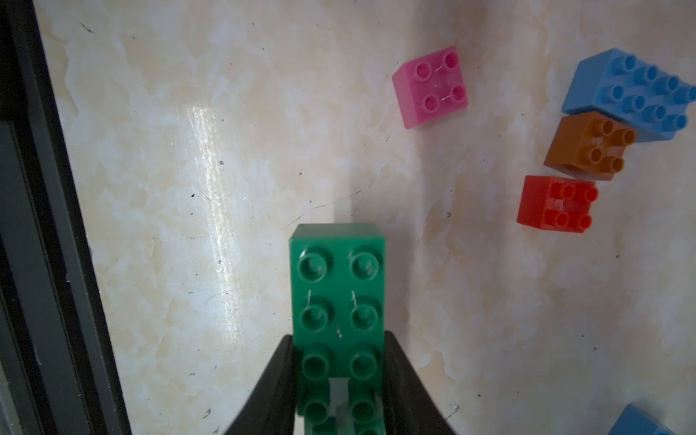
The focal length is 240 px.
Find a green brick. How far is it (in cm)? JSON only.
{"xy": [337, 252], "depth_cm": 7.7}
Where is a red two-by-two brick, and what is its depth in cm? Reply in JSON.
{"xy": [556, 201], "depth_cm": 15.4}
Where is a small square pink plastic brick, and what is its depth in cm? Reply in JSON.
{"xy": [429, 82], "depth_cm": 13.5}
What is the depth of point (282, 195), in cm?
15.3
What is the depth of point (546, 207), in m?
0.153
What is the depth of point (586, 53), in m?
0.161
